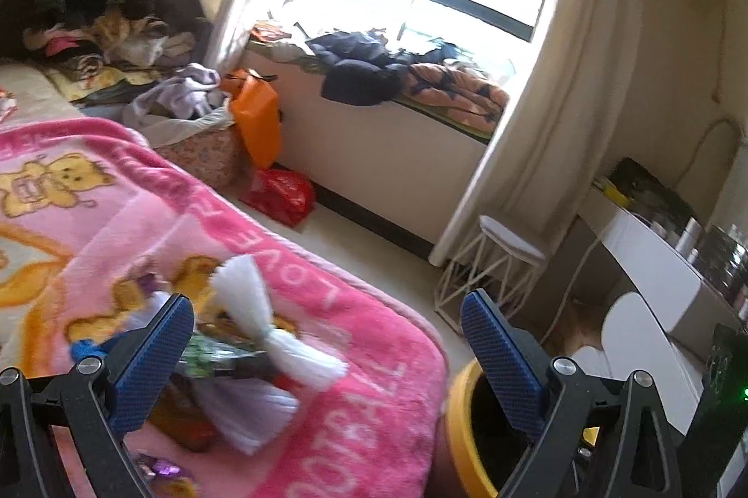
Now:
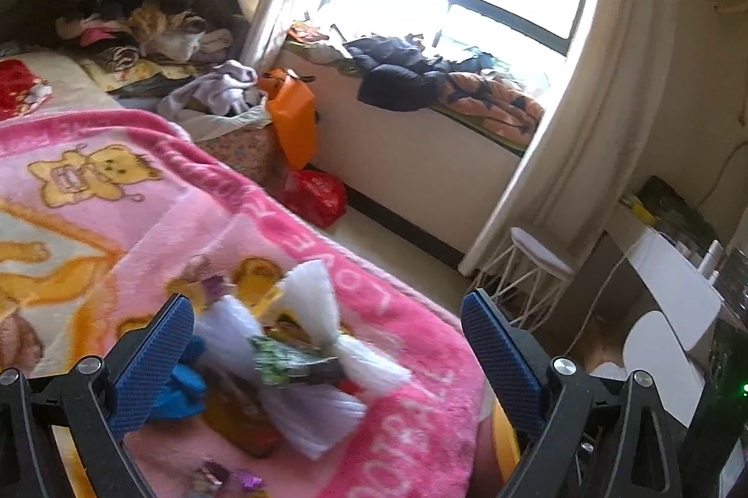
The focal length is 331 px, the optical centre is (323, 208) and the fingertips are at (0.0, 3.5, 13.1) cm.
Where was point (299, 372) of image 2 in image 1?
[224, 365]
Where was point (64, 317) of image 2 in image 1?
[18, 319]
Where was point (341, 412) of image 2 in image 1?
[273, 407]
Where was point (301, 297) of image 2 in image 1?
[231, 293]
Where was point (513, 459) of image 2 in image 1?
[467, 453]
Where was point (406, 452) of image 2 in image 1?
[352, 448]
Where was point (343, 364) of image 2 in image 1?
[274, 358]
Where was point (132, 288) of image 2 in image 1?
[79, 289]
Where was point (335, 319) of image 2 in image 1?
[267, 314]
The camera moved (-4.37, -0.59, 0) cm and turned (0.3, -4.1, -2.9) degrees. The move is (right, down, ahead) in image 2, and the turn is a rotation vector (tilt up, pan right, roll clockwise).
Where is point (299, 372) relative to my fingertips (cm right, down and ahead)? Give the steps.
In image 1: (224, 365)
Lens distortion: too large to triangulate
Depth ≈ 21.0 cm
Right of the camera ≈ -1.7 cm
Down from the camera ≈ 11.4 cm
From the fingertips = (right, down, depth) - fingertips = (-1.7, 11.4, 21.0) - (0.0, 3.5, 13.1) = (-1.7, 7.9, 7.9) cm
Would the fingertips close on that exact spot? no
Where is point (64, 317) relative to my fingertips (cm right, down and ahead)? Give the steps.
In image 1: (18, 319)
Lens distortion: too large to triangulate
Depth ≈ 21.0 cm
Right of the camera ≈ -22.5 cm
Down from the camera ≈ 9.5 cm
From the fingertips = (right, down, depth) - fingertips = (-22.5, 9.5, 21.0) - (0.0, 3.5, 13.1) = (-22.5, 6.0, 7.9) cm
Would the fingertips close on that exact spot? no
